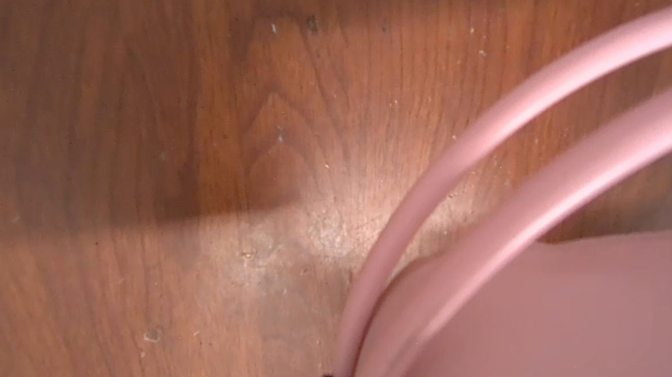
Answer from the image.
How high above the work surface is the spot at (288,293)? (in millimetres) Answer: 0 mm
